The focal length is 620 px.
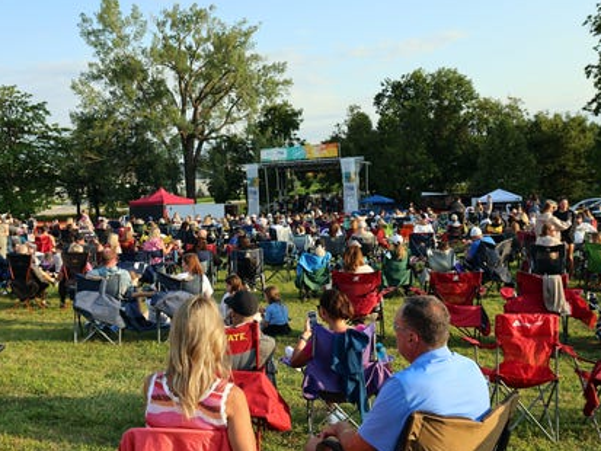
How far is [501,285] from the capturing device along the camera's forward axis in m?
11.5

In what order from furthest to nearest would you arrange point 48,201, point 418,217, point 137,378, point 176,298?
point 48,201, point 418,217, point 176,298, point 137,378

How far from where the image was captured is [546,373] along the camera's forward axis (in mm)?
4727

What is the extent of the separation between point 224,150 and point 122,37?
10.4 m

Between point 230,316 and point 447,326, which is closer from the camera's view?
point 447,326

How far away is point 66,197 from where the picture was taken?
1554 inches

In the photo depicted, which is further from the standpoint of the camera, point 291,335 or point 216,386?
point 291,335

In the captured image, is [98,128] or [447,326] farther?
[98,128]

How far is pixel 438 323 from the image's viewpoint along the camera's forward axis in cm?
274

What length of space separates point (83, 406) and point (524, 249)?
8860 millimetres

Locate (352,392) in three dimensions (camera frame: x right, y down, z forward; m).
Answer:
(0.36, 1.15, 4.39)

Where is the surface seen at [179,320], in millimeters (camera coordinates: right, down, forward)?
(-495, 388, 2522)

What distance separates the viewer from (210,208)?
1277 inches

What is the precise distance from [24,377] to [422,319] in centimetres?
481

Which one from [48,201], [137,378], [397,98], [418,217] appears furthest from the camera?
[397,98]

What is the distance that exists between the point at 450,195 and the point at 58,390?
35532 millimetres

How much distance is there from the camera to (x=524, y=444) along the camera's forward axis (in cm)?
467

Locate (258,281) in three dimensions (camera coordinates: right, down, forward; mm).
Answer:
(-836, 1087, 12117)

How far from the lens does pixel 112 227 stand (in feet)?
60.5

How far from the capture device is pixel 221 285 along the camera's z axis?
12325 millimetres

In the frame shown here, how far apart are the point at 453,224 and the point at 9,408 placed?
47.6 feet

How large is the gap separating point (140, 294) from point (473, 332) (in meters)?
4.30

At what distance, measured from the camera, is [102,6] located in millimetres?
39293
